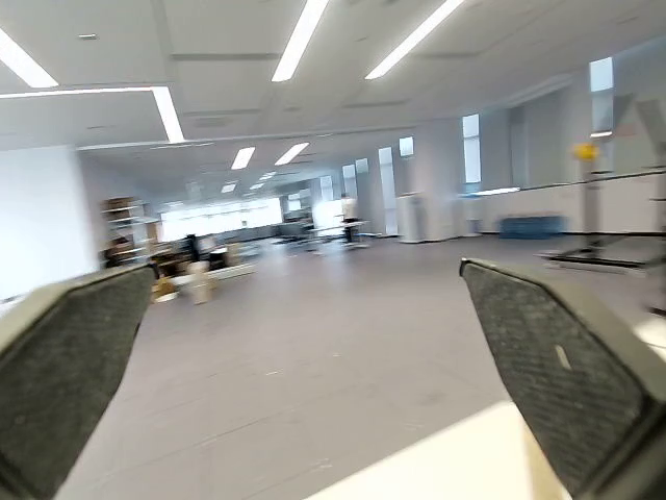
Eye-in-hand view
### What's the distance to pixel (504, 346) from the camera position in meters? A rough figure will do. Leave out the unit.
0.08

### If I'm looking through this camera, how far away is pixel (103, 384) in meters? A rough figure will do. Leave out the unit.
0.08

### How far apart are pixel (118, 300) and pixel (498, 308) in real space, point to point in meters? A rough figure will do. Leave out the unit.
0.09

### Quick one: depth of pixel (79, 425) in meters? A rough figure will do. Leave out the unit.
0.07

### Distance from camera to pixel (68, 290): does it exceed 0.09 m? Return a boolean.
False

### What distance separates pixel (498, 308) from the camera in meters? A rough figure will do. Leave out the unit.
0.08

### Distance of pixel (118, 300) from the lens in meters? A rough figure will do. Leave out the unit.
0.08

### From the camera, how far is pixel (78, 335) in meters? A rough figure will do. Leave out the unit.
0.07

